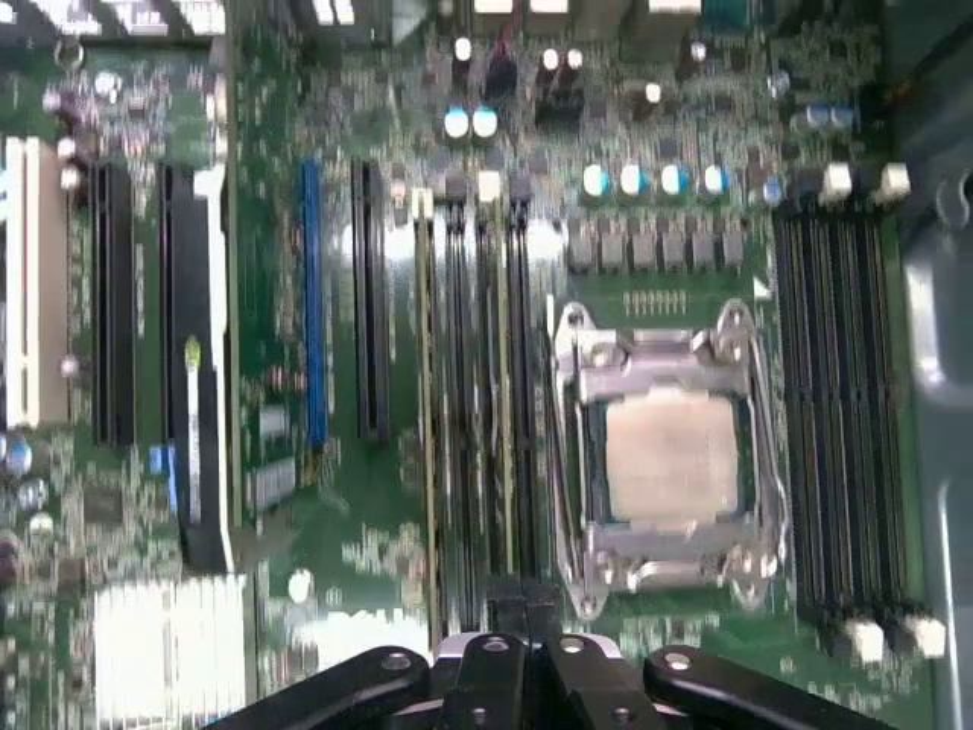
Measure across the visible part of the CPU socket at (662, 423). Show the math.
Actual size ≈ 8.5 cm
Opposite edges: (656, 328), (673, 588)
Apparent size = √((673 − 656)² + (588 − 328)²) = 261 px
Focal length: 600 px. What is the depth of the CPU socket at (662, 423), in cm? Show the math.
Depth = focal length × actual size / apparent size = 600 × 8.5 / 261 = 19.5 cm
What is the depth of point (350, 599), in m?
0.193
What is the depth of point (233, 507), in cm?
12.6
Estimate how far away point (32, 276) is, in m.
0.179
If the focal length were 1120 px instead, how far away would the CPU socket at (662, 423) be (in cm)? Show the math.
Depth = focal length × actual size / apparent size = 1120 × 8.5 / 261 = 36.5 cm
